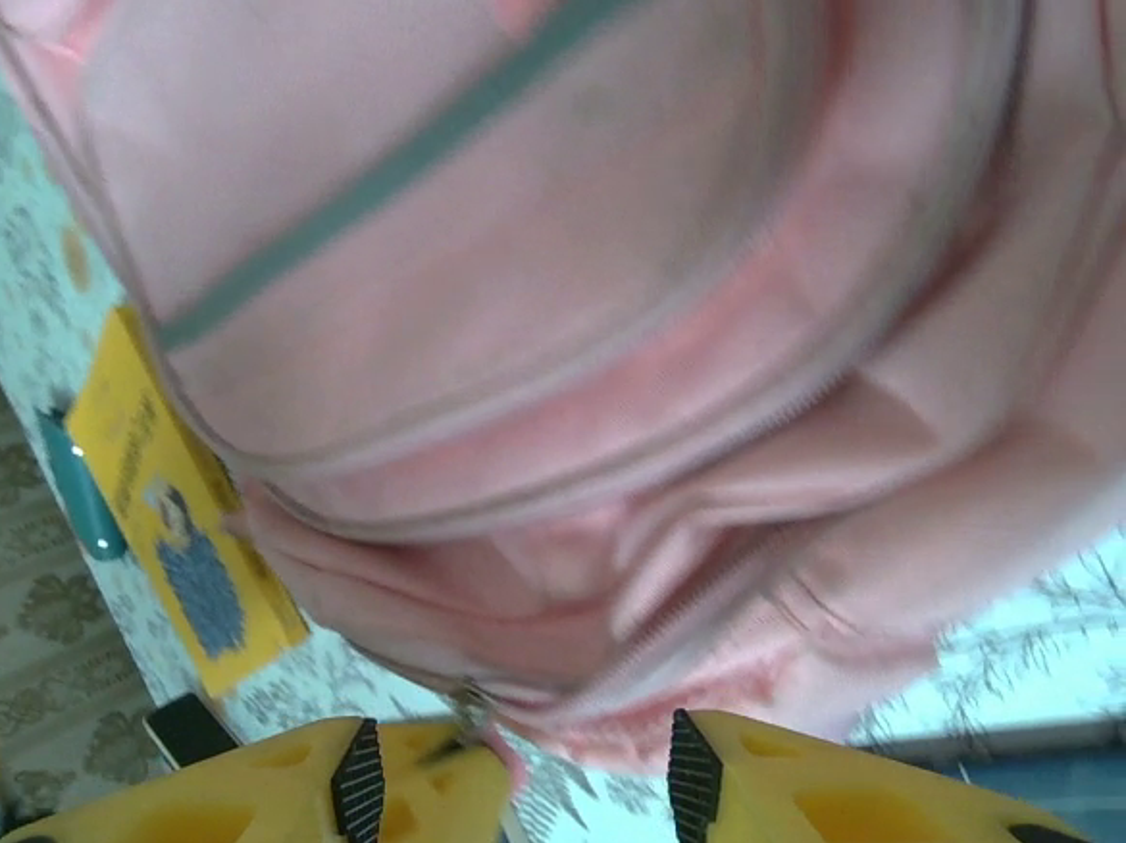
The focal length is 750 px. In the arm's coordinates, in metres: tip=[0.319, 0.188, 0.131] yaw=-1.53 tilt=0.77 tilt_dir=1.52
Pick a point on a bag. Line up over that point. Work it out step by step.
Bag: pixel (530, 328)
Where the gripper would land: (768, 560)
Gap right in the picture ~ -0.054 m
Gap up in the picture ~ 0.036 m
Picture right, in the arm's axes = (cos(yaw), sin(yaw)) = (cos(-1.53), sin(-1.53)) = (0.041, -0.999)
Picture up, in the arm's axes = (-sin(yaw), cos(yaw)) = (0.999, 0.041)
Move = gap right * picture right + gap up * picture up = -0.054 * (0.041, -0.999) + 0.036 * (0.999, 0.041) = (0.034, 0.055) m
New position = tip + move = (0.319, 0.188) + (0.034, 0.055) = (0.353, 0.243) m
Length of the move = sqrt(0.034**2 + 0.055**2) = 0.065 m
Lined up before the move (within 0.02 m)? 0.065 >= 0.02, so no
